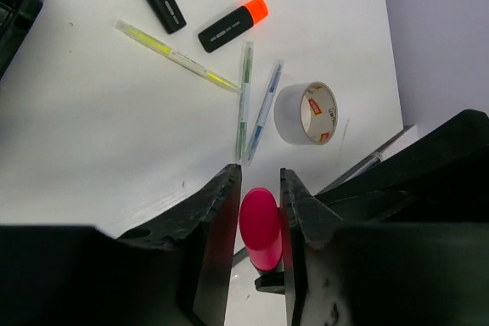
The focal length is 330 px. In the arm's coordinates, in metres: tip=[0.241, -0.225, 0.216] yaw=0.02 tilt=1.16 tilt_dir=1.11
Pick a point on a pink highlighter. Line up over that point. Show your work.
Pink highlighter: at (259, 214)
Going straight down, the gripper lands at: (97, 164)
Gap right in the image: about -0.009 m (as if seen from straight overhead; perspective puts the point's pixel right of the landing spot)
Gap up in the image: about -0.016 m
Image right, in the arm's axes = (cos(yaw), sin(yaw)) = (cos(0.02), sin(0.02)) = (1.000, 0.020)
Image up, in the arm's axes = (-sin(yaw), cos(yaw)) = (-0.020, 1.000)
Move = gap right * image right + gap up * image up = -0.009 * (1.000, 0.020) + (-0.016) * (-0.020, 1.000) = (-0.009, -0.016) m
New position = tip + move = (0.241, -0.225) + (-0.009, -0.016) = (0.232, -0.241) m
Length of the move = sqrt((-0.009)^2 + (-0.016)^2) = 0.018 m
Lined up before moving (within 0.02 m)? 0.018 < 0.02, so yes
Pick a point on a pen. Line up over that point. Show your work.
Pen: at (134, 33)
Going straight down, the gripper lands at: (97, 164)
Gap right in the image: about 0.024 m
Gap up in the image: about 0.121 m
Image right, in the arm's axes = (cos(yaw), sin(yaw)) = (cos(0.02), sin(0.02)) = (1.000, 0.020)
Image up, in the arm's axes = (-sin(yaw), cos(yaw)) = (-0.020, 1.000)
Move = gap right * image right + gap up * image up = 0.024 * (1.000, 0.020) + 0.121 * (-0.020, 1.000) = (0.022, 0.121) m
New position = tip + move = (0.241, -0.225) + (0.022, 0.121) = (0.263, -0.104) m
Length of the move = sqrt(0.022^2 + 0.121^2) = 0.123 m
Lined up before moving (within 0.02 m)? 0.123 >= 0.02, so no
